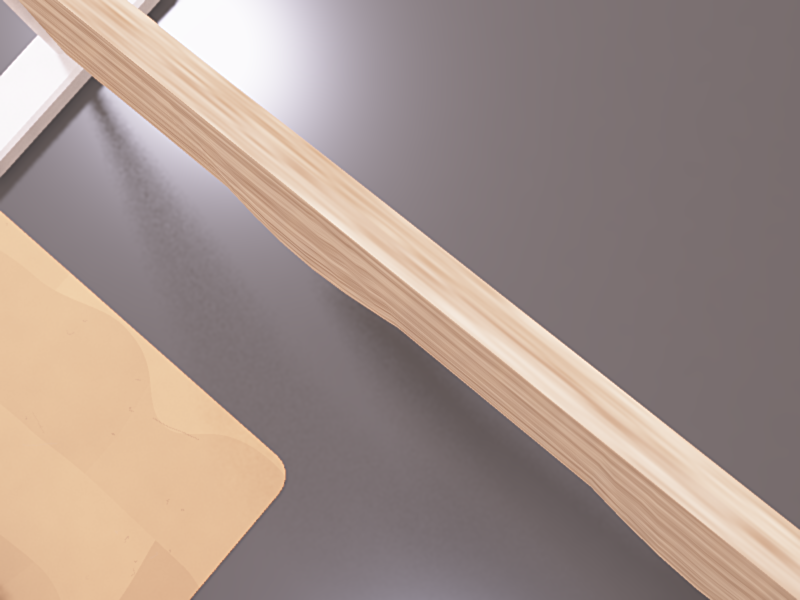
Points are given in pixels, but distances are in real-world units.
Q1. The point at 1,145 from the point at 302,177, distance? Roughly is fine. Reply in plain English.
A1. About 33 cm.

Q2. What's the distance from my viewpoint to the point at 661,400? Roughly is fine. Reply in plain English.
A2. The depth is 52 cm.

Q3. Distance from the point at 426,65 to the point at 483,374? Roughly is fine. Reply in plain English.
A3. ~27 cm

Q4. Given the point at 13,64 and the point at 302,177, return the one farther from the camera. Reply in plain English.
A4. Farther: the point at 13,64

Q5. Is the point at 483,374 set back farther from the camera than the point at 426,65? Yes or no?
A5. no

Q6. Please tell me the depth of the point at 55,500 as seen from the camera. Roughly is fine. Reply in plain English.
A6. Roughly 56 cm.

Q7. Tell me how far into the scene the point at 1,145 sits, measured from the camera. Roughly is fine. Reply in plain English.
A7. About 60 cm.

